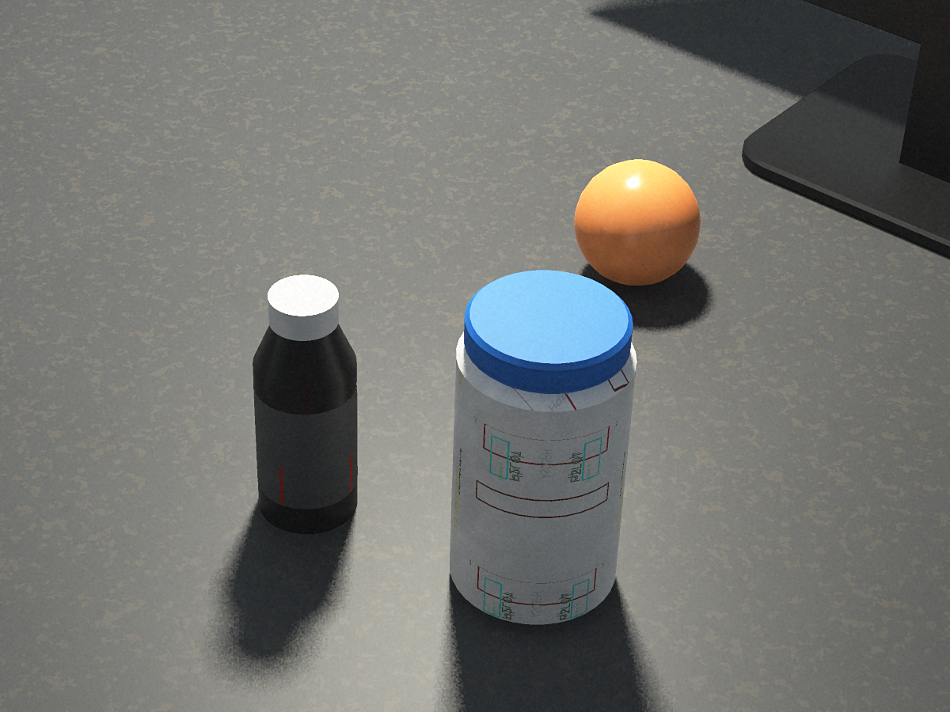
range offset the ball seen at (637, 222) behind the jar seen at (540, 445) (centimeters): 22.7
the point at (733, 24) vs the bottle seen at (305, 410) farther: point at (733, 24)
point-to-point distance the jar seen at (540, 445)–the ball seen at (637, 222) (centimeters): 25.6
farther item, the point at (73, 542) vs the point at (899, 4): point at (899, 4)
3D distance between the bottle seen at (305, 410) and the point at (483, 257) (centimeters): 24.8
